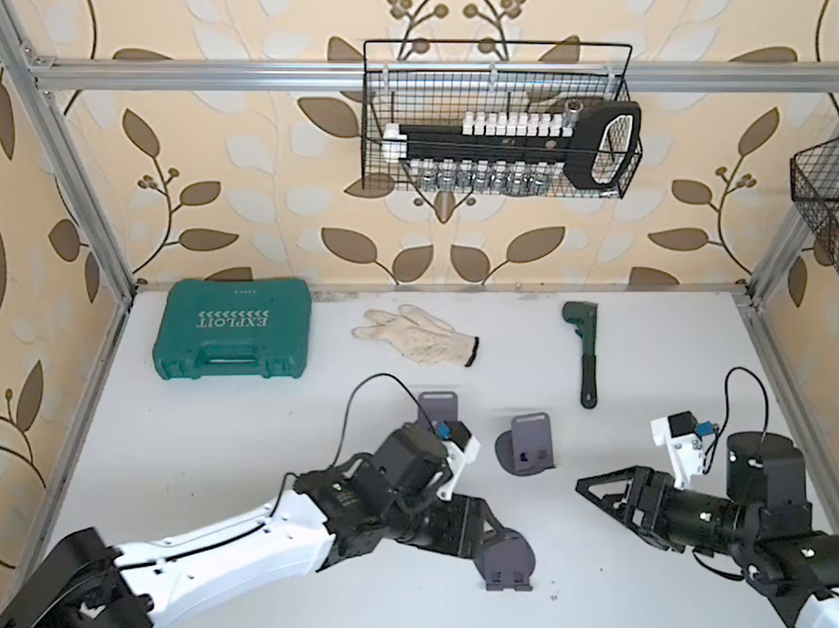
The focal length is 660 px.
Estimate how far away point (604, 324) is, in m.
1.184
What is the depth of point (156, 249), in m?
1.210
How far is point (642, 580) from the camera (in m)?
0.898
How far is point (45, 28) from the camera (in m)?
0.905
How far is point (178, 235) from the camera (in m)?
1.182
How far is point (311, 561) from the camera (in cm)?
57.3
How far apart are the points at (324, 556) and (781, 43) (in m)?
0.906
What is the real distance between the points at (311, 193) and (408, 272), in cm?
24.2
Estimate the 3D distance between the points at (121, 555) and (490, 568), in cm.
54.6
